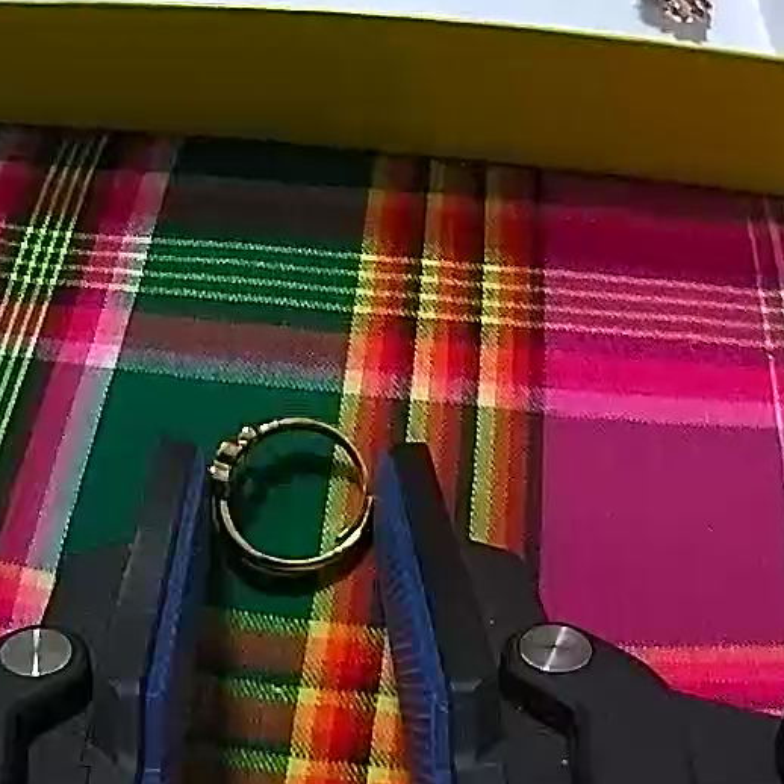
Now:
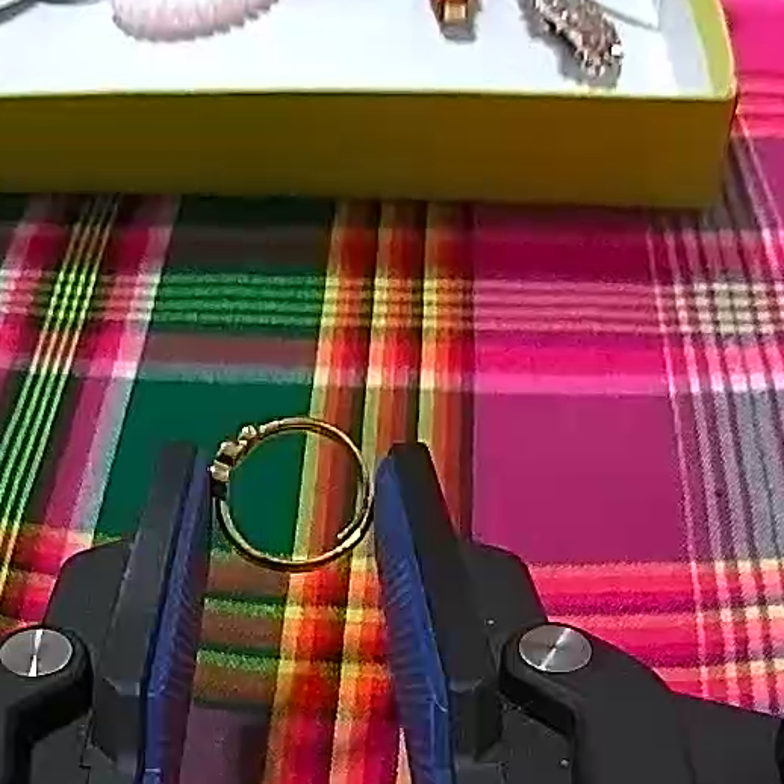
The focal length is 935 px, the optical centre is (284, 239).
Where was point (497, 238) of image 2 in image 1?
[569, 215]
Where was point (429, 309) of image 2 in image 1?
[487, 301]
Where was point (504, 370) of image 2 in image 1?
[579, 384]
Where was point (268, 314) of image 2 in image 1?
[286, 294]
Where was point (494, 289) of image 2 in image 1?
[566, 280]
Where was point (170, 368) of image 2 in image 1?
[161, 358]
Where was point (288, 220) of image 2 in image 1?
[313, 177]
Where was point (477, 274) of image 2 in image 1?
[546, 260]
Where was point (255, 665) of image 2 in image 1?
[257, 762]
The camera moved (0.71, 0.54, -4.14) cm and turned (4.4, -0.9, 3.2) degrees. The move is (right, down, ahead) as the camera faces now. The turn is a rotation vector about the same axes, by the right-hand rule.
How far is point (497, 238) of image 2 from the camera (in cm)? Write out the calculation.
Match in image 1: (569, 215)
Lens distortion: too large to triangulate
Estimated depth ≈ 20.1 cm
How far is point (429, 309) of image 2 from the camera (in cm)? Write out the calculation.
Match in image 1: (487, 301)
Lens distortion: small
Without the rotation = (487, 301) rotated by (-4.4, 0.9, -3.2) degrees = (509, 362)
Disparity in x = 509 − 429 = 80 px
Pixels from centre = 509 − 284 = 225 px
Depth = (focal length × move right − pixels from centre × move ahead) ÷ disparity = (935 × 0.71 − 225 × (-4.14)) ÷ 80 = (663.85 − (-931.5)) ÷ 80 = 1595.35 ÷ 80 = 19.9 cm
